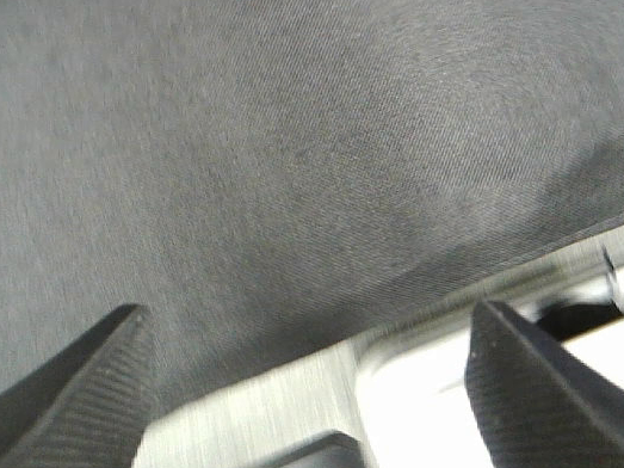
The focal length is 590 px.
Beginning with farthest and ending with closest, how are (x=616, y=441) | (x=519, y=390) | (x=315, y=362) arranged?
(x=315, y=362) → (x=519, y=390) → (x=616, y=441)

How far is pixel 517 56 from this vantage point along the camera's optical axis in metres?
0.31

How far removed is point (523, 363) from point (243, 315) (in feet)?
0.71

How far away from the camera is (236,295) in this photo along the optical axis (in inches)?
11.93

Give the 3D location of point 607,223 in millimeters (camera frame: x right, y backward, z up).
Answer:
(150, -302, 5)

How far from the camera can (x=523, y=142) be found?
0.30 meters

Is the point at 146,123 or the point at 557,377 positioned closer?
the point at 557,377

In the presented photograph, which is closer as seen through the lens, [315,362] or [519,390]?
[519,390]

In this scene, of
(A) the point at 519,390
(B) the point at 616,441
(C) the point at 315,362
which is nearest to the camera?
(B) the point at 616,441

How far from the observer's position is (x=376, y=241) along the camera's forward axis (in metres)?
0.30

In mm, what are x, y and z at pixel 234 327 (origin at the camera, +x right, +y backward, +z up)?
(-39, -300, -47)

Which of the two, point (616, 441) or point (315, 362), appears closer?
point (616, 441)

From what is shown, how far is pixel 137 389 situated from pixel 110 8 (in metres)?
0.26

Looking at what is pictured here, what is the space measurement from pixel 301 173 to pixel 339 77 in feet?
0.18

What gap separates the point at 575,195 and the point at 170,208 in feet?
0.69

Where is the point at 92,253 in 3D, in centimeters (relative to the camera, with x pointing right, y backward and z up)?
(-11.3, -30.7, -1.0)

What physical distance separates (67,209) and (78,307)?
0.05 metres

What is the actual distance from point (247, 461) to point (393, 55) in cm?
21.9

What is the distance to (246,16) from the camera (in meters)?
0.31

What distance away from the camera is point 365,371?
0.29 m

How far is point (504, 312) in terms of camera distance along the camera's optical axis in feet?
0.37

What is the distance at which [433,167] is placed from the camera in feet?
1.00

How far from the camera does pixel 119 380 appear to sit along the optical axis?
102 mm
